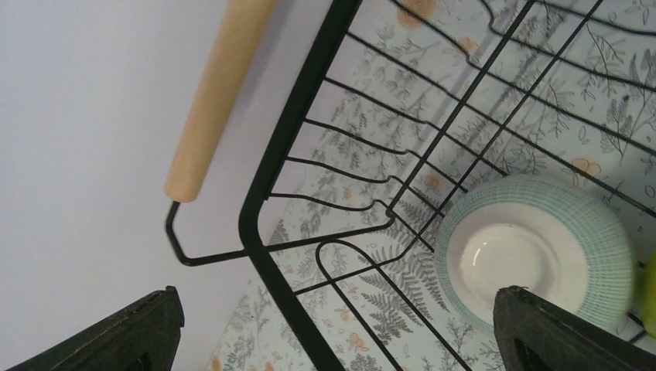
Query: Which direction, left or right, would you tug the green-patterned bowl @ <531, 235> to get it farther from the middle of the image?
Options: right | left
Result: right
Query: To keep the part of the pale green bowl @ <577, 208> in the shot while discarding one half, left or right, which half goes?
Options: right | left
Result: left
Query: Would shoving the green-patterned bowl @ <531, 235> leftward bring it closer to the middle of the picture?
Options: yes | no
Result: yes
